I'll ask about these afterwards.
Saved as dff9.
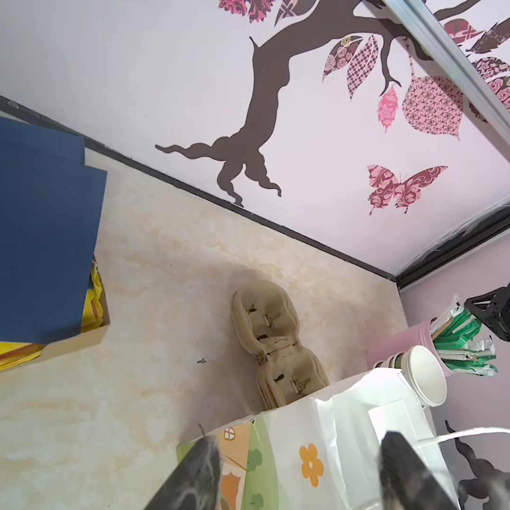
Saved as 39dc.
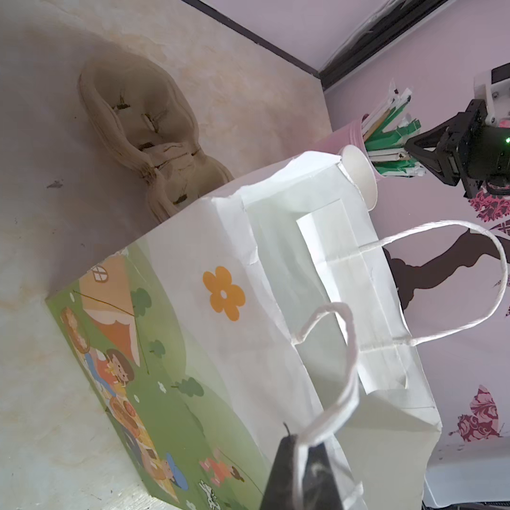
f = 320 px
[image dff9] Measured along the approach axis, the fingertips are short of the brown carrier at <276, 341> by 13 inches.
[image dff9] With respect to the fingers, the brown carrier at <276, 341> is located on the left.
